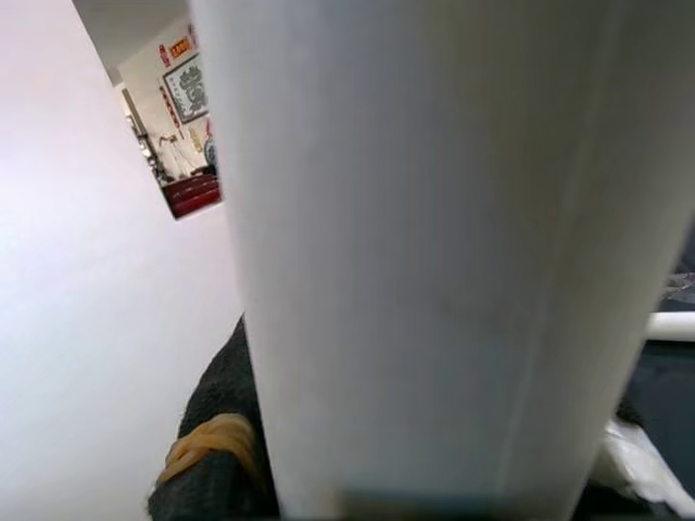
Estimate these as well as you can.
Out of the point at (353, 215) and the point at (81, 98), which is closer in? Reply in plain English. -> Between the point at (353, 215) and the point at (81, 98), the lens is nearest to the point at (353, 215).
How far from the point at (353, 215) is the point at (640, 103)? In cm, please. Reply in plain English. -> The point at (353, 215) lies at a distance from the point at (640, 103) of about 3.1 centimeters.
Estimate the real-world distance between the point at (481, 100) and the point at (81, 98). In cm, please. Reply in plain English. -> The point at (481, 100) and the point at (81, 98) sit about 95.6 centimeters from each other.
